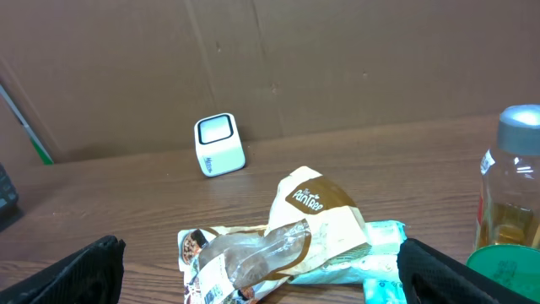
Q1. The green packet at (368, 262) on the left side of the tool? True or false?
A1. false

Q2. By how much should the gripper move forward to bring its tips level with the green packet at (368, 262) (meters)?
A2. 0.125

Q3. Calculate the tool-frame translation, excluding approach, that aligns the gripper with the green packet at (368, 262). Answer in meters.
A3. right 0.097; down 0.137

